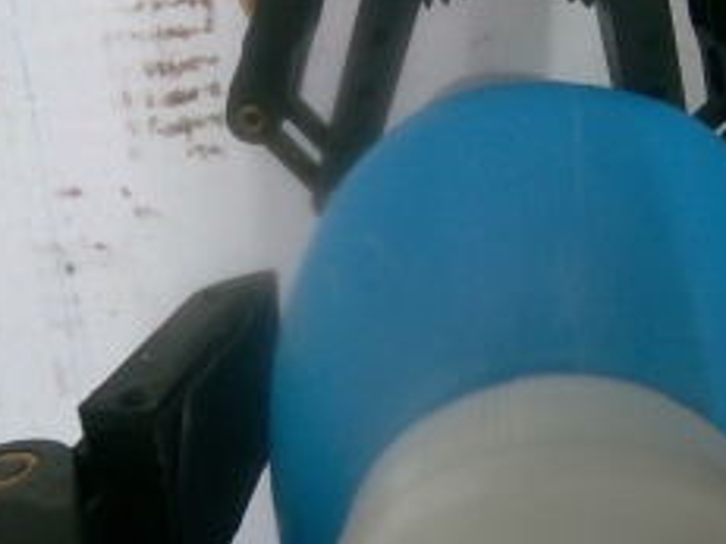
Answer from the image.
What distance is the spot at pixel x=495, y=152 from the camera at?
Close to 2.7 inches.

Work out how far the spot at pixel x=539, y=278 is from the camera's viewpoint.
It's roughly 2.6 inches from the lens.

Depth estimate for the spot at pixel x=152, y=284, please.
The spot at pixel x=152, y=284 sits about 11.6 inches away.

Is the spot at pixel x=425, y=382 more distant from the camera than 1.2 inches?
yes

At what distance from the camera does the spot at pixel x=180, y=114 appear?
Its depth is about 10.9 inches.

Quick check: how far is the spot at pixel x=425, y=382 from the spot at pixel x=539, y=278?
It comes to 0.6 inches.

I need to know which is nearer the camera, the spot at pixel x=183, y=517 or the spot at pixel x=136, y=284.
The spot at pixel x=183, y=517 is nearer the lens.

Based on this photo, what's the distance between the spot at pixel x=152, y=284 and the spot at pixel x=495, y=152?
I get 9.7 inches.

